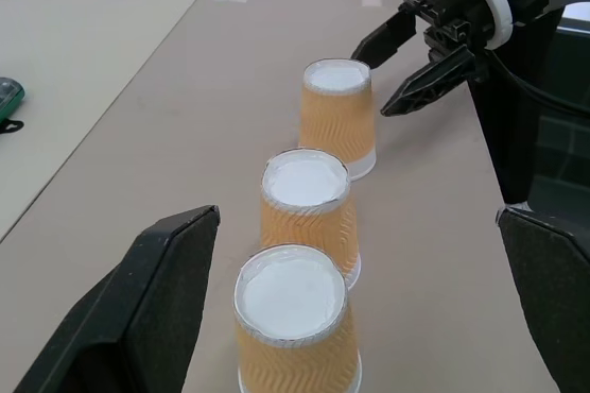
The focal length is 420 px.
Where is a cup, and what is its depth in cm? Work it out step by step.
Pixel: (337, 110)
Edge pixels: (301, 120), (374, 120)
Span in the image = 374 − 301 = 73 px
True span ≈ 5.7 cm
Distance = focal length × true span ÷ span in the image = 420 × 5.7 ÷ 73 = 32.8 cm
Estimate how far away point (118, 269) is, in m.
0.069
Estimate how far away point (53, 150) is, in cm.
38.2
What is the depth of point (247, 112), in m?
0.423
